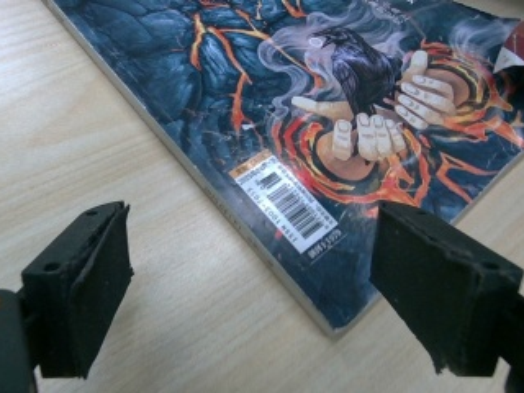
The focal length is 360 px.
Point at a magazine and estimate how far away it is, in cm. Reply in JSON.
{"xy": [329, 107], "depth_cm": 15.9}
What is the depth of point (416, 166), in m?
0.148
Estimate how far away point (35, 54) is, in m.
0.162
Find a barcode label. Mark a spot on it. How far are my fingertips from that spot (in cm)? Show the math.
Where the fingertips would meet: at (253, 220), depth ≈ 11.4 cm
Barcode label: at (289, 205), depth ≈ 13.7 cm
Ahead = object depth − fingertip depth = 13.7 − 11.4 = 2.3 cm
Right of the fingertips ≈ 1.6 cm
Down from the fingertips ≈ -0.4 cm
Distance = √(ahead² + right² + down²) = √(2.3² + 1.6² + (-0.4)²) = 2.8 cm
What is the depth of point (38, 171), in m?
0.133
